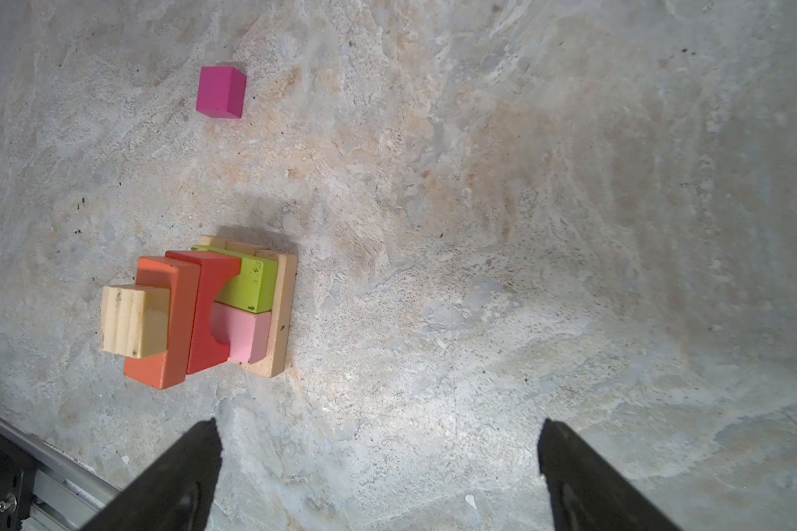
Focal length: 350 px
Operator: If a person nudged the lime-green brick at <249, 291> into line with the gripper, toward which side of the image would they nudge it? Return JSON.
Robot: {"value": "right"}
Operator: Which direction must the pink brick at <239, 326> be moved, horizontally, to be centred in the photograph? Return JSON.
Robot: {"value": "right"}
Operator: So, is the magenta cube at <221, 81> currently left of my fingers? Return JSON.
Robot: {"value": true}
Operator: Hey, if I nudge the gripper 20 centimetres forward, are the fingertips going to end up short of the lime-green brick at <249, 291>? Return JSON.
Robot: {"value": false}
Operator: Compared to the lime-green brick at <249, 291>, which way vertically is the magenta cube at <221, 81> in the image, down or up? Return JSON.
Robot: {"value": "up"}
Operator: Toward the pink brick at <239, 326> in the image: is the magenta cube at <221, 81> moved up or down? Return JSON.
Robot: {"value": "down"}
